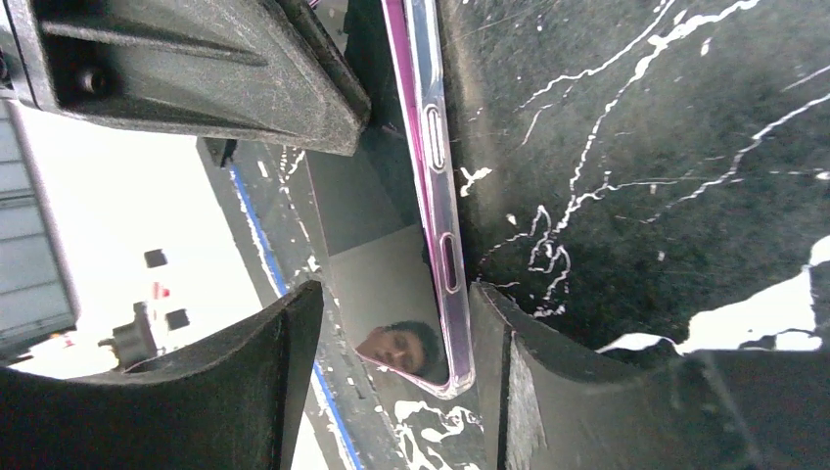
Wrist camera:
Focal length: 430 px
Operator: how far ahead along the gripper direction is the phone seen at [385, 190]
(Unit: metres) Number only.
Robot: 0.038
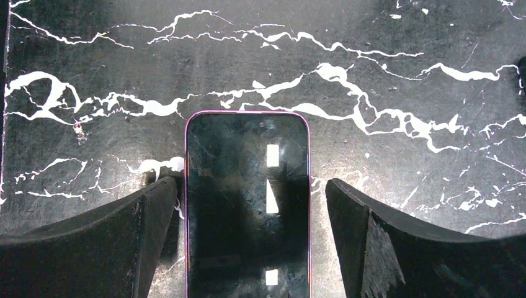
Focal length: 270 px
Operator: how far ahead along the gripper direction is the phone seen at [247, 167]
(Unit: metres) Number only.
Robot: 0.012
